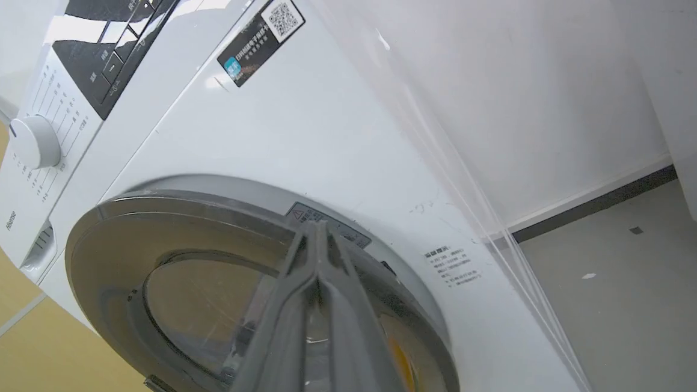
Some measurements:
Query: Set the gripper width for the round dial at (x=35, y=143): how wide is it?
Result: Around 5.1 centimetres
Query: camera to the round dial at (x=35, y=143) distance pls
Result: Around 30.2 centimetres
